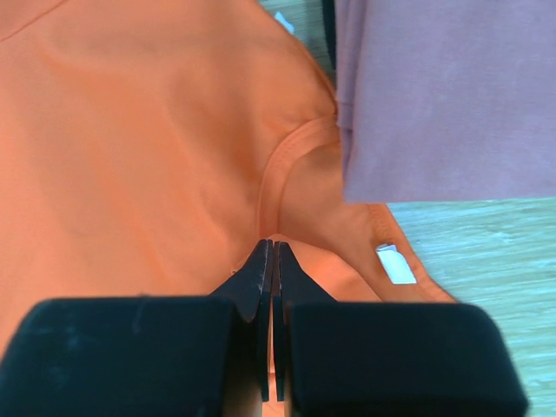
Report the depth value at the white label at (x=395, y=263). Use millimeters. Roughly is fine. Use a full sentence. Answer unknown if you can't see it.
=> The white label at (x=395, y=263) lies at roughly 206 millimetres from the camera.
